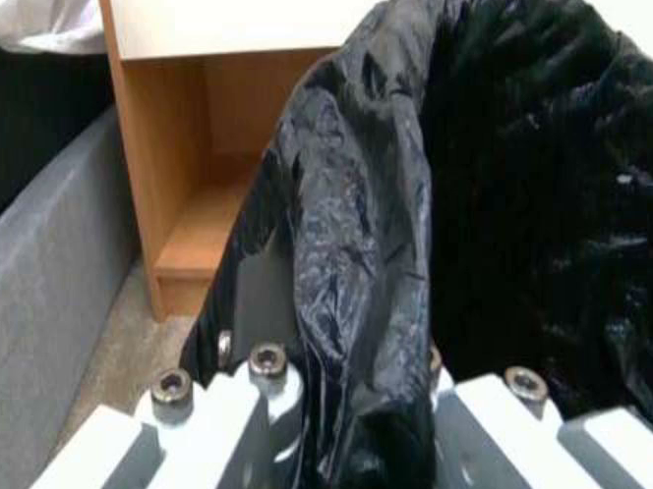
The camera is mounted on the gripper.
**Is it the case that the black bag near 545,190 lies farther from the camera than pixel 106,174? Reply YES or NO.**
NO.

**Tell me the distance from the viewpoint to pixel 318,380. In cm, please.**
Estimated at 9.5 cm.

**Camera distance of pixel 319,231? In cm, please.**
10.8 cm from the camera.

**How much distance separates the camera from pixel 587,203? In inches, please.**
About 8.2 in from the camera.

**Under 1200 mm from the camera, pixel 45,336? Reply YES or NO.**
YES.

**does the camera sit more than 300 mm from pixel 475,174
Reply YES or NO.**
NO.

